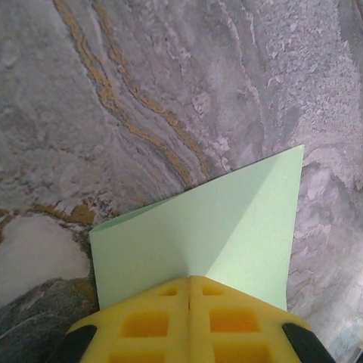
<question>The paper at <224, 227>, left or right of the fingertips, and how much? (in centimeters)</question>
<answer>Right: 1.3cm</answer>
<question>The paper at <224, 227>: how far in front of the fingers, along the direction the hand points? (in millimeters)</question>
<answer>15mm</answer>
